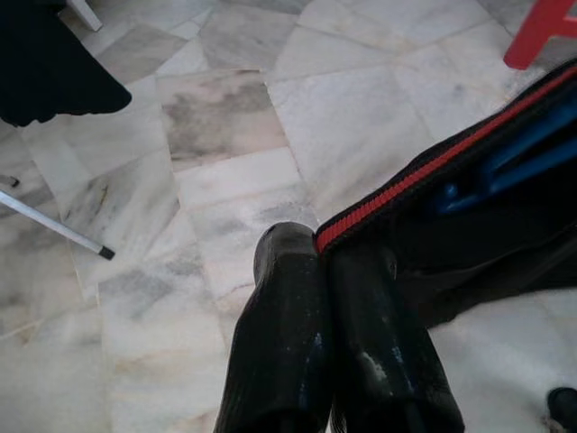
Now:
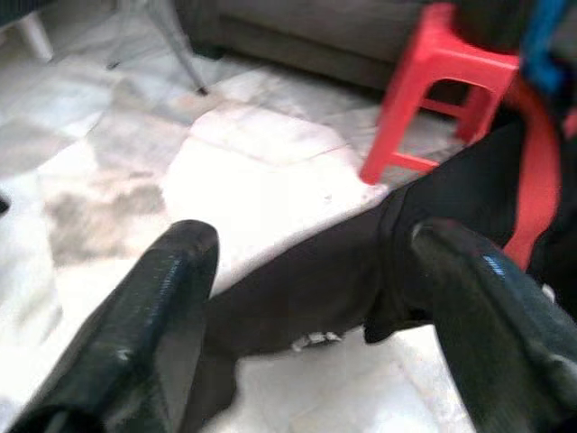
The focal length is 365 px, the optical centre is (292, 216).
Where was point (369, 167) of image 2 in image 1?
[519, 46]
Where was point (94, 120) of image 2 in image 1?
[203, 19]
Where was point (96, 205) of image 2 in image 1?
[205, 104]
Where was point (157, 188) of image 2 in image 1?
[262, 85]
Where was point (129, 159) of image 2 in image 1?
[236, 56]
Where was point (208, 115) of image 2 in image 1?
[318, 0]
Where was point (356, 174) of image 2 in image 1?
[500, 57]
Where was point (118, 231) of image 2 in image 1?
[226, 129]
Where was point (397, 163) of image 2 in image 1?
[568, 34]
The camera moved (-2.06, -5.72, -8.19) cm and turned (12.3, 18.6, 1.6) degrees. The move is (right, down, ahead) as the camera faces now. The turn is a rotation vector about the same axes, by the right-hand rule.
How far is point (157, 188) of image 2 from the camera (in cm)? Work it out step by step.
Match in image 1: (262, 85)
Lens distortion: small
Without the rotation = (262, 85) rotated by (-12.3, -18.6, -1.6) degrees = (137, 164)
Parallax in y = 164 − 188 = -24 px
Pixels from centre = 164 − 216 = -52 px
Depth = (focal length × move down − pixels from centre × move ahead) / parallax = (365 × (-5.72) − (-52) × (-8.19)) / (-24) = (-2087.8 − 425.88) / (-24) = -2513.68 / (-24) = 104.7 cm
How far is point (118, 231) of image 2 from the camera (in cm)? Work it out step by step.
Match in image 1: (226, 129)
Lens distortion: small
Without the rotation = (226, 129) rotated by (-12.3, -18.6, -1.6) degrees = (93, 208)
Parallax in x = 93 − 118 = -25 px
Pixels from centre = 93 − 292 = -199 px
Depth = (focal length × move right − pixels from centre × move ahead) / parallax = (365 × (-2.06) − (-199) × (-8.19)) / (-25) = (-751.9 − 1629.81) / (-25) = -2381.71 / (-25) = 95.3 cm
